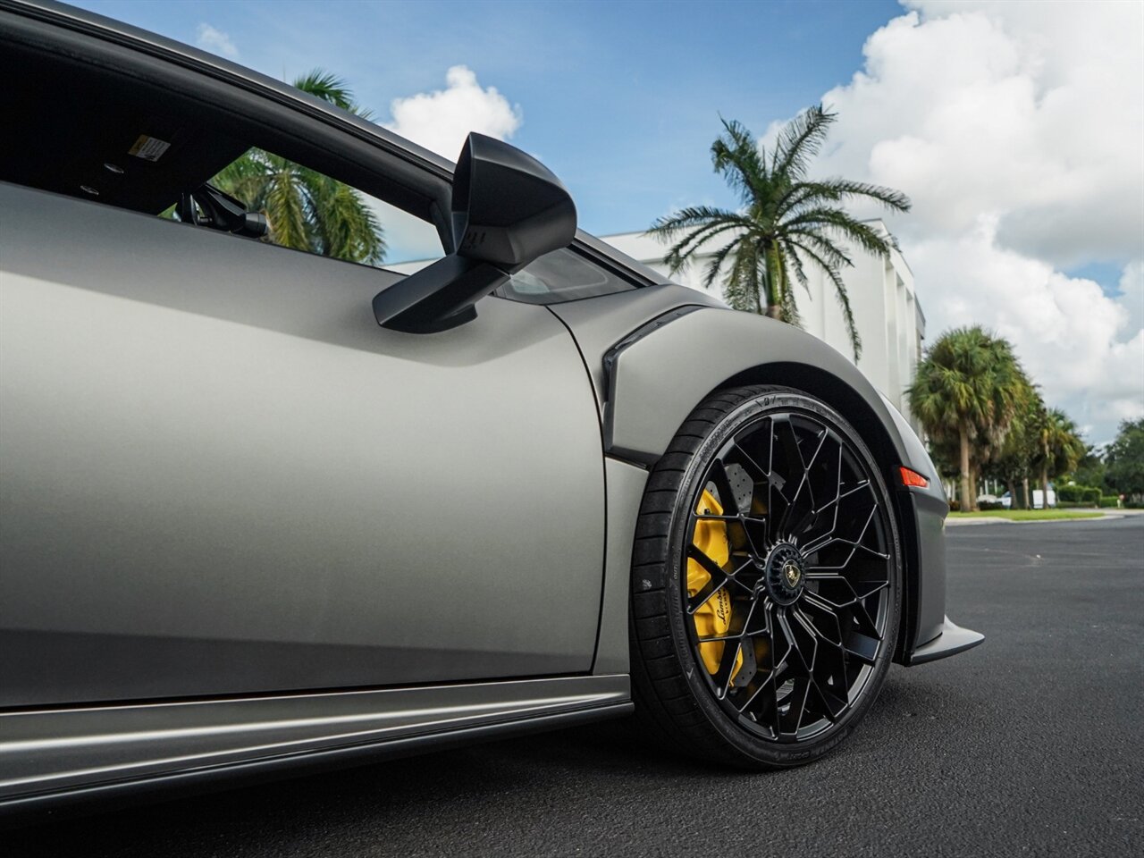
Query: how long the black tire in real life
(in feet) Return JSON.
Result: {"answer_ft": 2.3}
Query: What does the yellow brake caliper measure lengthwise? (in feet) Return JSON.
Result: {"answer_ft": 1.1}
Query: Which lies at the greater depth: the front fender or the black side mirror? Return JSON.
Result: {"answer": "front fender"}
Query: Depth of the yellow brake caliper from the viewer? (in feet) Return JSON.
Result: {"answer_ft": 7.8}
